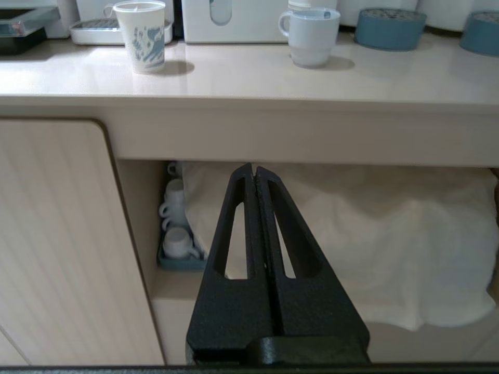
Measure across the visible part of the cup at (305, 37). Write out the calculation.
True size ≈ 7.6 cm
Edge pixels: (287, 37), (336, 37)
Size in the image = 336 - 287 = 49 px
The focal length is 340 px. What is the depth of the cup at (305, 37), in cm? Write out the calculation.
Depth = focal length · true size / size in the image = 340 · 7.6 / 49 = 52.7 cm
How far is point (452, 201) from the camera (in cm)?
74.1
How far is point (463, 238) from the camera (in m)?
0.748
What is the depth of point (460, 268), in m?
0.766
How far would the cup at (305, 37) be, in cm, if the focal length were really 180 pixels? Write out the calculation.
Depth = focal length · true size / size in the image = 180 · 7.6 / 49 = 27.9 cm
